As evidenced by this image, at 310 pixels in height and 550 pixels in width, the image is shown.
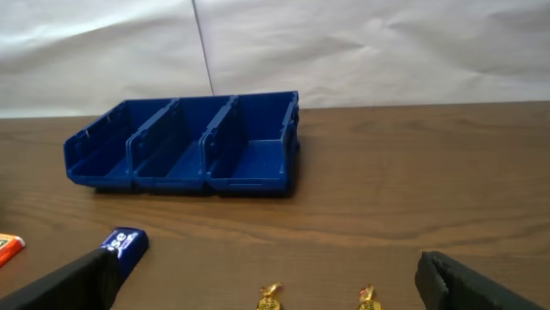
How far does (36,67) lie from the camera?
2.269 ft

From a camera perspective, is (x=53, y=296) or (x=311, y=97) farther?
(x=311, y=97)

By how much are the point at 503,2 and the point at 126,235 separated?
0.595 metres

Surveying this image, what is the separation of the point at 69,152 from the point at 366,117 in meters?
0.456

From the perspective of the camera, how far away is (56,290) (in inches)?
2.67

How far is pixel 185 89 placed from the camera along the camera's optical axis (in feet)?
2.105

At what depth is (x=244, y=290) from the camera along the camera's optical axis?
28.8 centimetres

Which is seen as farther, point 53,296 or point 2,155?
point 2,155

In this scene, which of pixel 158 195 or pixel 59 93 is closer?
pixel 158 195

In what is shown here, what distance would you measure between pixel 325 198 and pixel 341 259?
0.307 feet

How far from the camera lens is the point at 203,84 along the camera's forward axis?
2.056 feet

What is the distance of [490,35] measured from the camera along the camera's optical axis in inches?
19.39

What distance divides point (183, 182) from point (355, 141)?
261 mm

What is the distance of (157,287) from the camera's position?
30.2cm

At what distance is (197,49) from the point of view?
591mm

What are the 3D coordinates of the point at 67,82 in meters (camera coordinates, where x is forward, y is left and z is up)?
(0.694, 0.456, 0.159)

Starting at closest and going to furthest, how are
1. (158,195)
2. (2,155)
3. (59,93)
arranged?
1. (158,195)
2. (2,155)
3. (59,93)

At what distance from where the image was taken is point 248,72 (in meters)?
0.597

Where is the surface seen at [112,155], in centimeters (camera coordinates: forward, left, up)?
(48.9, 25.0, -0.1)

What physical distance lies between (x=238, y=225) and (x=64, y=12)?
0.568 meters

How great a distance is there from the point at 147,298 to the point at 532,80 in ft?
2.072

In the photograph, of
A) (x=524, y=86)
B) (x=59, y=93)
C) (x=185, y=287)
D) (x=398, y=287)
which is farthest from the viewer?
(x=59, y=93)

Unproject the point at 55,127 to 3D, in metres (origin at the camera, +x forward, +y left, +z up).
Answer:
(0.693, 0.484, 0.060)
